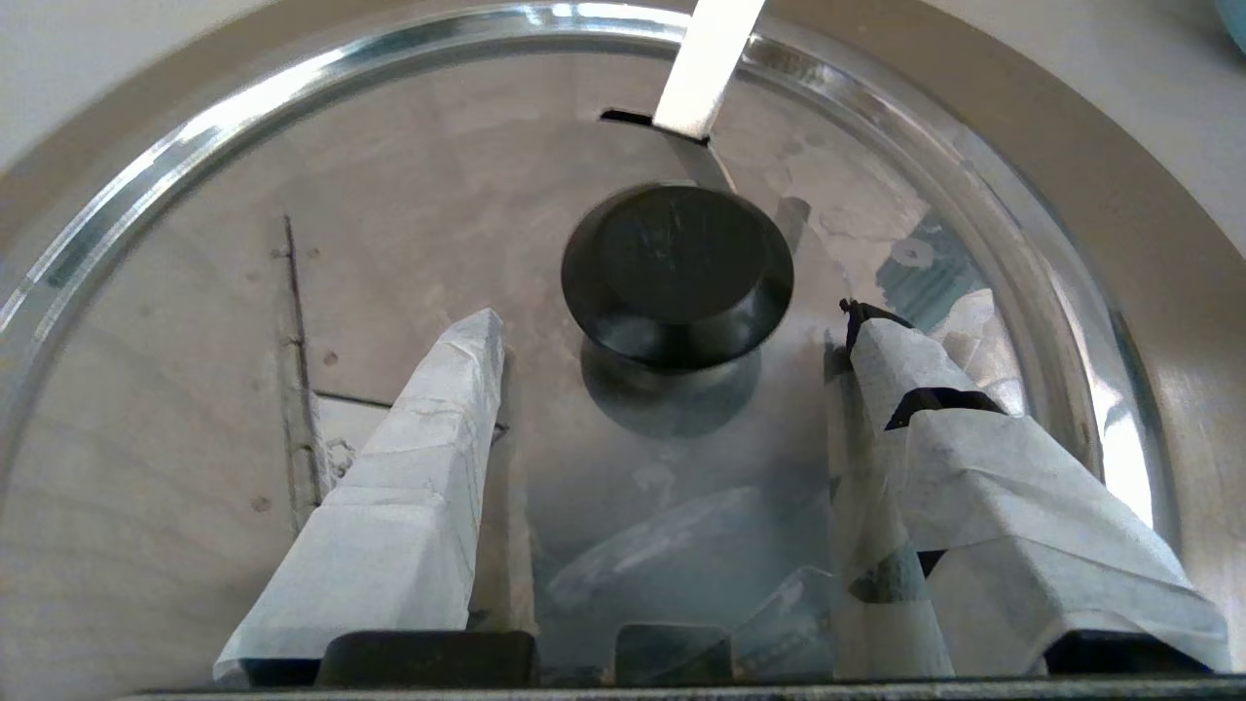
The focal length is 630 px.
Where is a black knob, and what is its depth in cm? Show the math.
Position in the image: (677, 259)
Edge pixels: (562, 277), (792, 277)
Size in pixels = 792 - 562 = 230 px
Actual size ≈ 4.3 cm
Depth = focal length × actual size / size in pixels = 630 × 4.3 / 230 = 11.8 cm
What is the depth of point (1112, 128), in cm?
15.0
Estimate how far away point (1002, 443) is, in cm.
8.3
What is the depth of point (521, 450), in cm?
12.4
